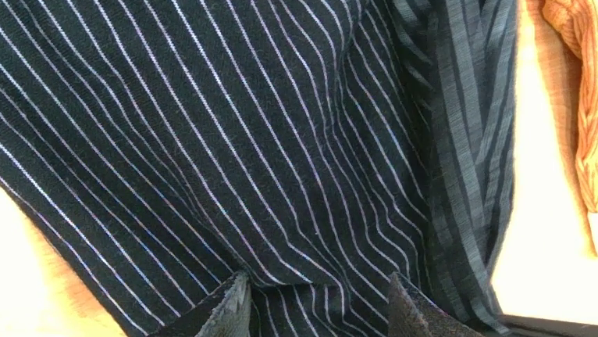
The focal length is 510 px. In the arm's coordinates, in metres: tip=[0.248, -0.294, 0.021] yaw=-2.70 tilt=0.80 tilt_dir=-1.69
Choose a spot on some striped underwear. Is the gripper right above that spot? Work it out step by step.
Striped underwear: at (224, 112)
Where the gripper would land: (311, 282)
Offset right in the picture ≈ -0.025 m
Offset up in the picture ≈ 0.050 m
Picture right, in the arm's axes = (cos(yaw), sin(yaw)) = (cos(-2.70), sin(-2.70)) = (-0.904, -0.427)
Picture up, in the arm's axes = (-sin(yaw), cos(yaw)) = (0.427, -0.904)
Move = offset right · picture right + offset up · picture up = -0.025 · (-0.904, -0.427) + 0.050 · (0.427, -0.904) = (0.044, -0.035) m
Goal = tip + move = (0.248, -0.294) + (0.044, -0.035) = (0.292, -0.329) m
Length of the move = √(0.044² + (-0.035)²) = 0.056 m
Lined up (within 0.02 m)? 0.056 ≥ 0.02, so no
